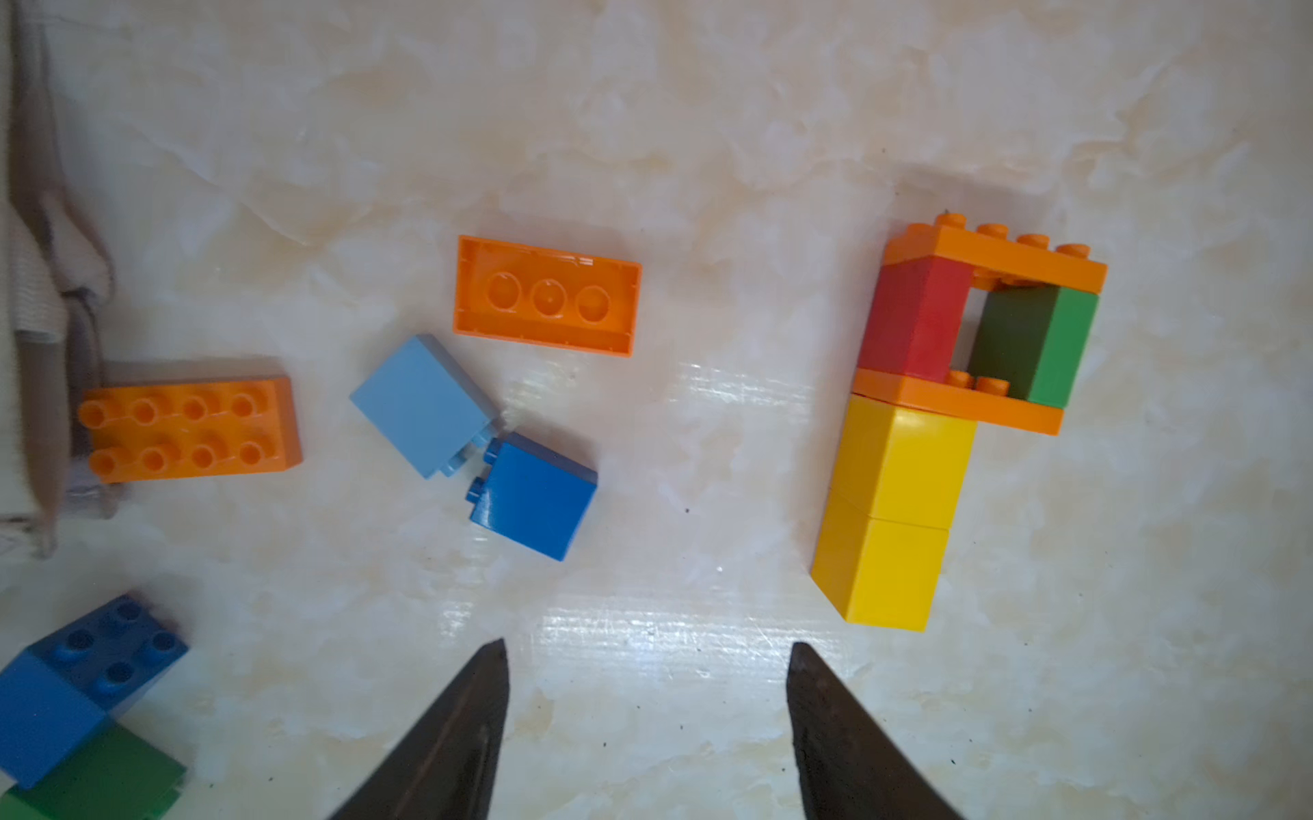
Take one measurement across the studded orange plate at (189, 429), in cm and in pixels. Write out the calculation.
Physical size ≈ 3.2 cm
Edges: (186, 383), (193, 477)
Size in the image = √((193 − 186)² + (477 − 383)²) = 94 px
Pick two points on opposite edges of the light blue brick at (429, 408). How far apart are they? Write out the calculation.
Physical size ≈ 3.5 cm
Edges: (392, 444), (466, 374)
Size in the image = √((466 − 392)² + (444 − 374)²) = 102 px
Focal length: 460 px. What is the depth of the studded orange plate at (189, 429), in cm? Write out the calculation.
Depth = focal length × physical size / size in the image = 460 × 3.2 / 94 = 15.7 cm
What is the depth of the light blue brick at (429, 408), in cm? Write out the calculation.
Depth = focal length × physical size / size in the image = 460 × 3.5 / 102 = 15.8 cm
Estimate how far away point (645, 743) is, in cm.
20.7
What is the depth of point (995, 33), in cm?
17.6
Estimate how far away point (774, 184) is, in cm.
17.7
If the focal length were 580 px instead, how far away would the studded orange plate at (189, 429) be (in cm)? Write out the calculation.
Depth = focal length × physical size / size in the image = 580 × 3.2 / 94 = 19.7 cm
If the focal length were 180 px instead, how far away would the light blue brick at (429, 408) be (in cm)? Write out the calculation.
Depth = focal length × physical size / size in the image = 180 × 3.5 / 102 = 6.2 cm
